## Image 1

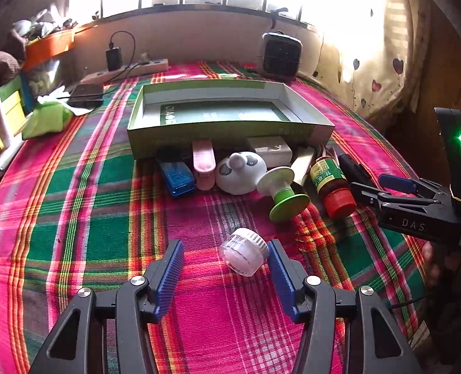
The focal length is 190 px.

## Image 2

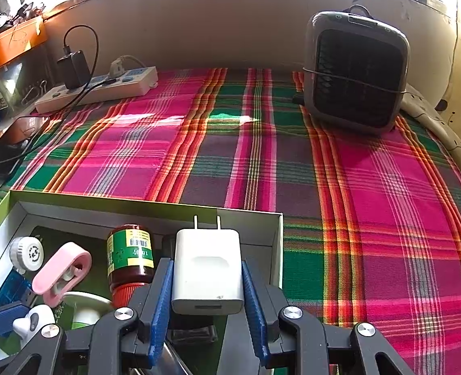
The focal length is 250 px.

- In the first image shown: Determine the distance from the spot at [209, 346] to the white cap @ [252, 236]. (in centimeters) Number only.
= 7.2
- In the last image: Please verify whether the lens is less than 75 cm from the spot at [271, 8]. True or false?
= True.
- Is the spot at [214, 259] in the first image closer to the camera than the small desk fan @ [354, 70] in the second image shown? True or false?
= True.
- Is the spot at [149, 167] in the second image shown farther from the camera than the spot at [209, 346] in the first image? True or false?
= True.
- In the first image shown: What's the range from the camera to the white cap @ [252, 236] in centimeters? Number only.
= 10.6
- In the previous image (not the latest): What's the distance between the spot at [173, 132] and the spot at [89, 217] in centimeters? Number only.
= 10.5
